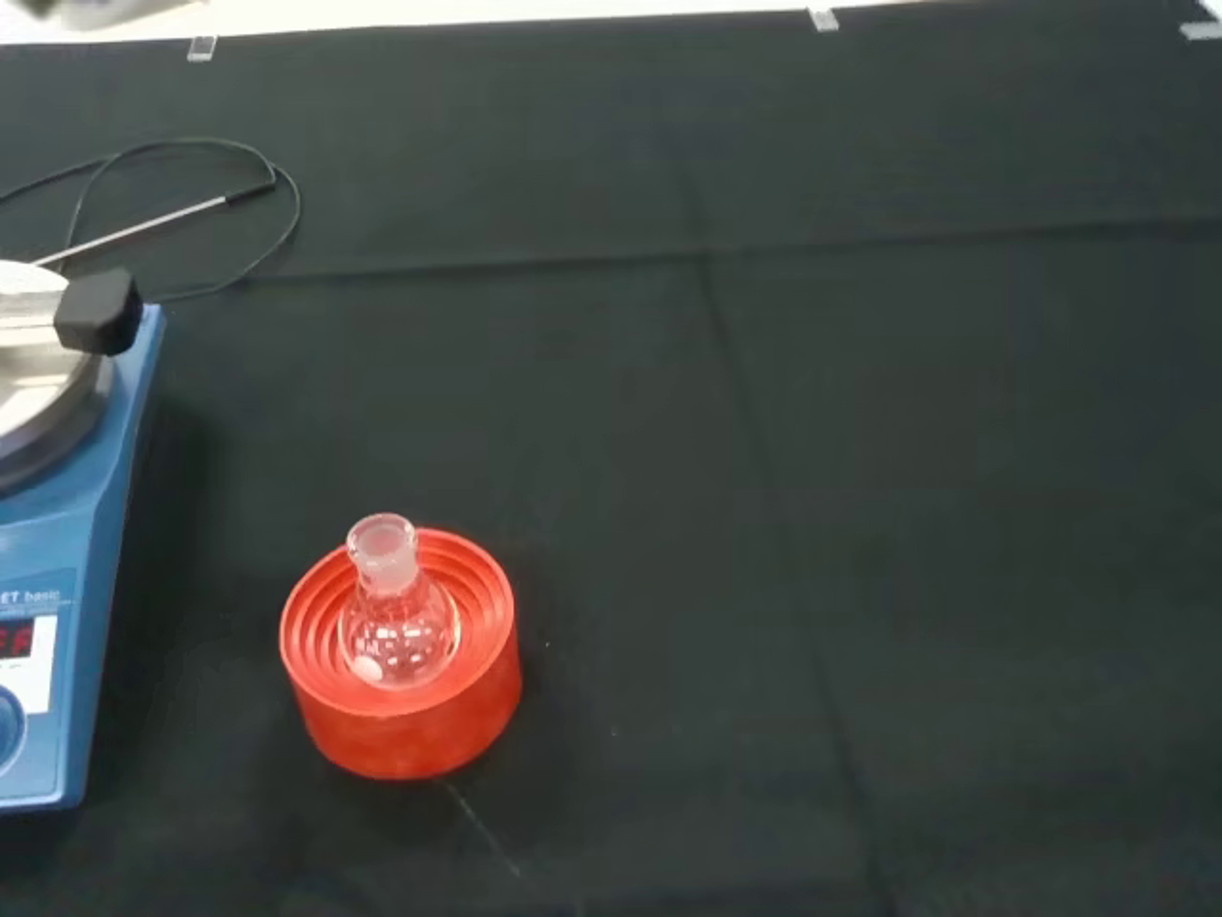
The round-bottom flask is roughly 4 cm across.
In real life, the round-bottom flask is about 7 cm long.
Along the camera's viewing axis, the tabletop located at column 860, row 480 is 60 cm out.
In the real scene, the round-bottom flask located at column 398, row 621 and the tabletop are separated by 26 cm, point to point.
